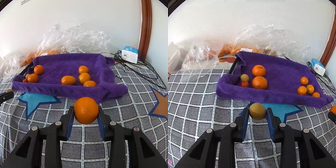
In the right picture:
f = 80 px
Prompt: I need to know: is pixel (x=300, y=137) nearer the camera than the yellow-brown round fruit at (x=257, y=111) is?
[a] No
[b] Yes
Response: [b] Yes

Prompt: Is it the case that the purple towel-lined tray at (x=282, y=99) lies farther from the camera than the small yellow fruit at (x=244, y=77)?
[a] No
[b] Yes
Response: [a] No

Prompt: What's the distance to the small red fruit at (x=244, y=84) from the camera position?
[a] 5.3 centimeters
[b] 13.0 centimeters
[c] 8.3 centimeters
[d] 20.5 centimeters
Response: [d] 20.5 centimeters

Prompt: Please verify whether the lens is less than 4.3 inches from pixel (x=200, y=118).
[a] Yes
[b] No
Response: [b] No

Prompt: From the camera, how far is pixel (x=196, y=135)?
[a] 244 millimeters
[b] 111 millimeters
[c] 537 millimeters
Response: [b] 111 millimeters

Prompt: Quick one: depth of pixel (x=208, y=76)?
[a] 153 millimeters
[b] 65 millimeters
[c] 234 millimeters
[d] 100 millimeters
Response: [c] 234 millimeters

